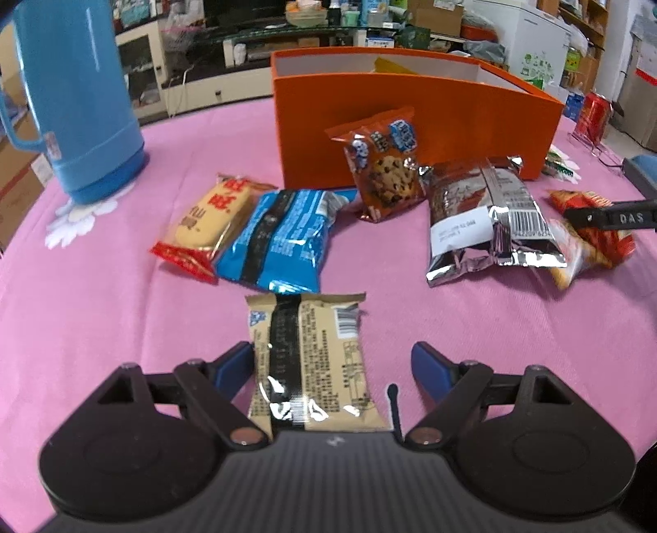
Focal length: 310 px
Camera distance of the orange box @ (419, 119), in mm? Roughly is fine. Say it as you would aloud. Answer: two hundred eighteen millimetres
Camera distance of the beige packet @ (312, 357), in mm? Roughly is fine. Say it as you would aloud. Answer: one hundred forty-five millimetres
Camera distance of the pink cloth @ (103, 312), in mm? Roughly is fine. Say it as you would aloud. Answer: one hundred seventy-three millimetres
